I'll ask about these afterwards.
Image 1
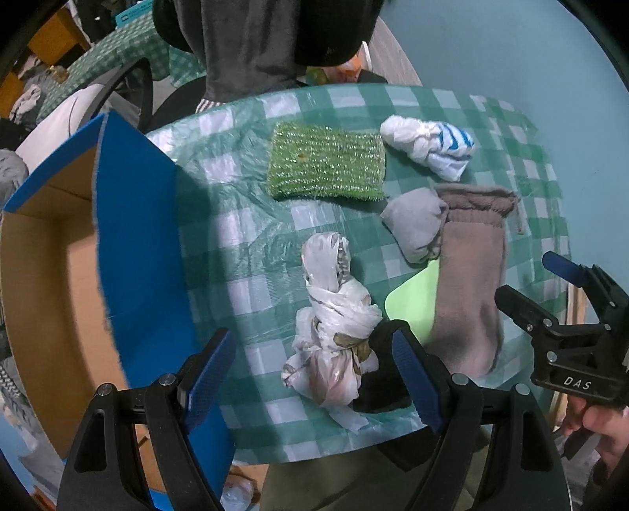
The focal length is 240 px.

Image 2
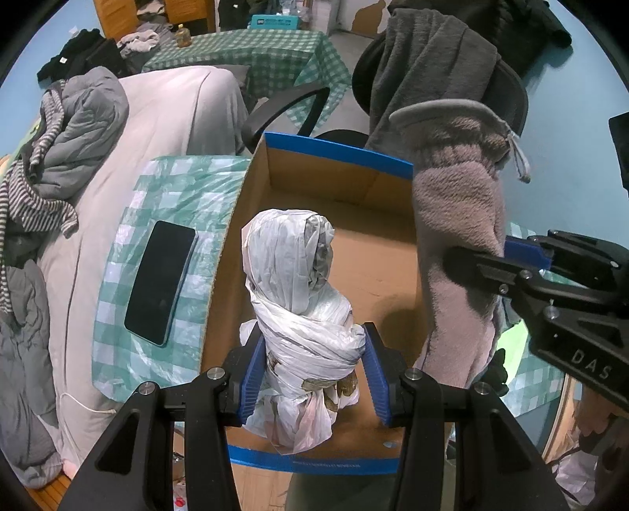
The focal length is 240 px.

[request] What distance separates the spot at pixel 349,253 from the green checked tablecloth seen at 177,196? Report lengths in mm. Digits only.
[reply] 261
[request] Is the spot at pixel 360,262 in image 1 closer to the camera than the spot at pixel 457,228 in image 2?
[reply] No
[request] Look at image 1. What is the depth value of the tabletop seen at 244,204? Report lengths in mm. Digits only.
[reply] 203
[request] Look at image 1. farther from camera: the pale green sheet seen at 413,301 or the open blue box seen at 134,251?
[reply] pale green sheet
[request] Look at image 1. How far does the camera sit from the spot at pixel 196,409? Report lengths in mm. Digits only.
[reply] 68
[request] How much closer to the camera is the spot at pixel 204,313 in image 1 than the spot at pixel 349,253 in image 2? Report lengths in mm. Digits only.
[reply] 108
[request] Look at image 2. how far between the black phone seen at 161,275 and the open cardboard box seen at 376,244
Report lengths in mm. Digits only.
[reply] 289
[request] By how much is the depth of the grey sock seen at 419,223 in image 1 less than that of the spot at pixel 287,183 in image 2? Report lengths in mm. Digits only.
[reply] 125
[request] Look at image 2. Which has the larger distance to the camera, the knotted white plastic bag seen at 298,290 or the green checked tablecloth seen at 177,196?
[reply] green checked tablecloth
